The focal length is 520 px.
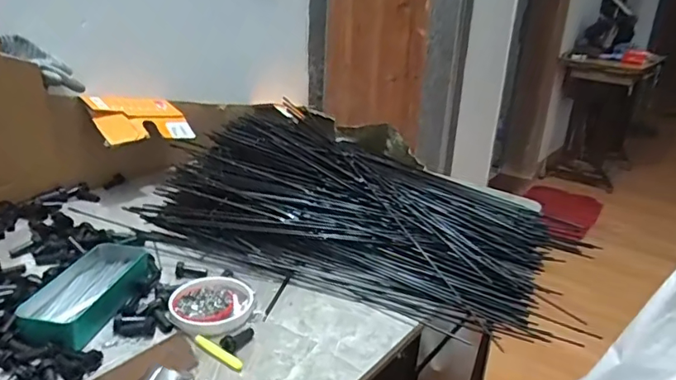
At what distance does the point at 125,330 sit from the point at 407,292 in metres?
0.321

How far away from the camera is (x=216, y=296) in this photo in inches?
22.98

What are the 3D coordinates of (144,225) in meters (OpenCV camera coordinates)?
(-0.273, 0.049, 0.727)

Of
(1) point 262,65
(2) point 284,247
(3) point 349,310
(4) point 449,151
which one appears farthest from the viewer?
(4) point 449,151

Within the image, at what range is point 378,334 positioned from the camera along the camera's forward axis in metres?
0.564

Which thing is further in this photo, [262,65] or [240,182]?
[262,65]

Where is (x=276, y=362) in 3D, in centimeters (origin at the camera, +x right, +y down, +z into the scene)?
(-6.1, 17.0, 50.9)

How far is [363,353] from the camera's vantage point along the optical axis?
0.533 metres

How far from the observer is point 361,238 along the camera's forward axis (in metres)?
0.698

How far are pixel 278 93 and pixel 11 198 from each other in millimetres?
799

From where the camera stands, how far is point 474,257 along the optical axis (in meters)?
0.658

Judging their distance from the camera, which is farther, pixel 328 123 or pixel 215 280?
pixel 328 123

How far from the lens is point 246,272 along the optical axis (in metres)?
0.657

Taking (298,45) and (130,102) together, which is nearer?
(130,102)

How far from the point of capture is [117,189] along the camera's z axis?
2.929 ft

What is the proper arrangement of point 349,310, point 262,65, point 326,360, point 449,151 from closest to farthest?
1. point 326,360
2. point 349,310
3. point 262,65
4. point 449,151

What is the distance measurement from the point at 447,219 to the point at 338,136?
0.643 metres

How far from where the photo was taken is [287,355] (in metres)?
0.519

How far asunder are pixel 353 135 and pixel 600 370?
81.9 centimetres

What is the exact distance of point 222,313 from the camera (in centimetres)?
55.7

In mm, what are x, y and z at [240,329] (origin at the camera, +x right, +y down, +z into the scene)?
(-104, 150, 554)

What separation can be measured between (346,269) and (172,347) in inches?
9.62

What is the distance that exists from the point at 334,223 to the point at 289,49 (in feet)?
2.460
